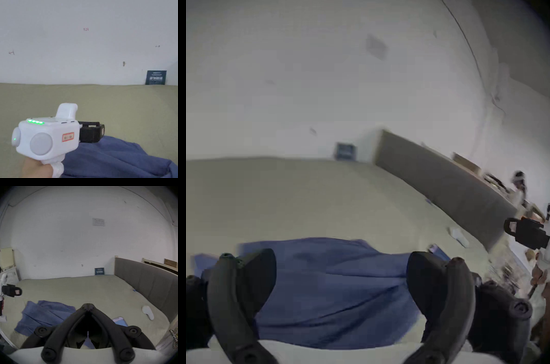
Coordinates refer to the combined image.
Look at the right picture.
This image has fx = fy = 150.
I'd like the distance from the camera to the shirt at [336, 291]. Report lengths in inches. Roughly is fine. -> 11 in
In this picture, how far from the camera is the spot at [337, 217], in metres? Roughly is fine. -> 0.52 m
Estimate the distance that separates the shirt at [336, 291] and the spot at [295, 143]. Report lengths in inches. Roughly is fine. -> 35 in
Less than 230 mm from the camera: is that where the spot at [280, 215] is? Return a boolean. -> False
